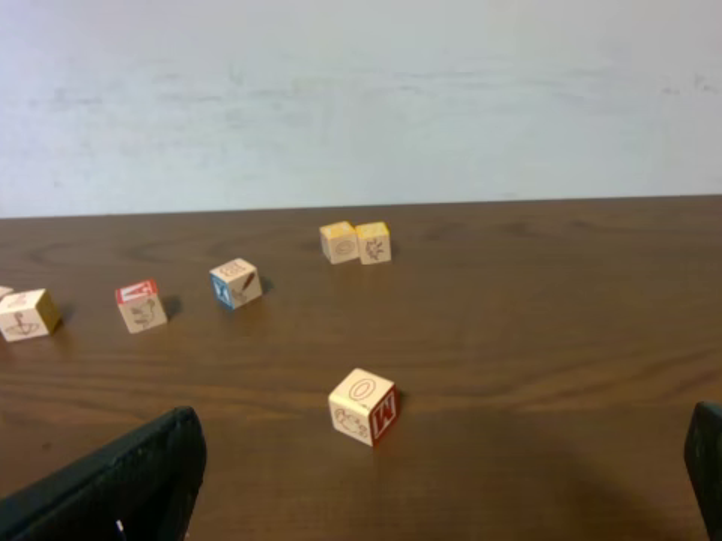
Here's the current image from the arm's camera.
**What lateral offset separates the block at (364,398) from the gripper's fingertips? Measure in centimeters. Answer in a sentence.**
Lining my fingers up with the block at (364,398) takes a sideways move of 4.3cm to the left.

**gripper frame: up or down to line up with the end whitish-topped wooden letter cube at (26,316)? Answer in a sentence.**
To aim directly at the end whitish-topped wooden letter cube at (26,316), the end effector must shift, in its own frame, down.

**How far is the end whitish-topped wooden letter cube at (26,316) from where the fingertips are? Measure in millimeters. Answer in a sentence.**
Measured at the fingertips, my distance to the end whitish-topped wooden letter cube at (26,316) is 437mm.

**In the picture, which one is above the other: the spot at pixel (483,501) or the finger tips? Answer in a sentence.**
The finger tips appear above the spot at pixel (483,501) in the picture.

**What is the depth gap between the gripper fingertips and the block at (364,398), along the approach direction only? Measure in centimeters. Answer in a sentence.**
Along where the gripper points, the separation between its tips and the block at (364,398) is 16.0cm.

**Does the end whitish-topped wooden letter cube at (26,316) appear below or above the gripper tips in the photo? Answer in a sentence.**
In the photo, the end whitish-topped wooden letter cube at (26,316) is above the gripper tips.

